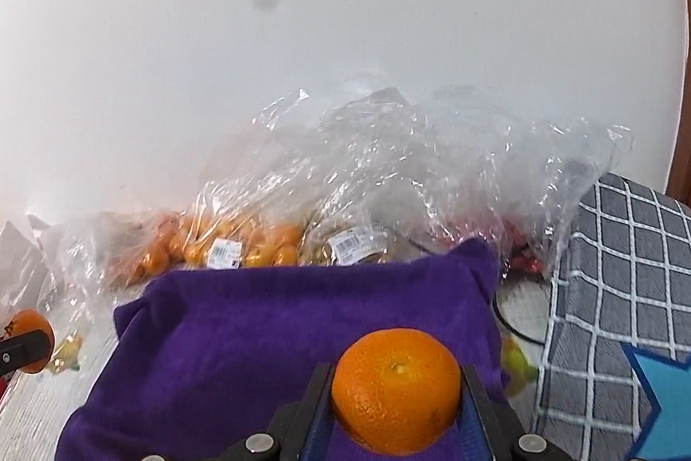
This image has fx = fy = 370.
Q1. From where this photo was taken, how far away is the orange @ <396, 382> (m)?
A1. The orange @ <396, 382> sits about 0.096m away.

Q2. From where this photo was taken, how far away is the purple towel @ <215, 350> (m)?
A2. The purple towel @ <215, 350> sits about 0.312m away.

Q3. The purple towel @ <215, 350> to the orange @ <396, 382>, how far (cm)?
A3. Roughly 27.7cm in a straight line.

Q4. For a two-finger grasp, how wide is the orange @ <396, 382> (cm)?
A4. My estimate is 3.7cm.

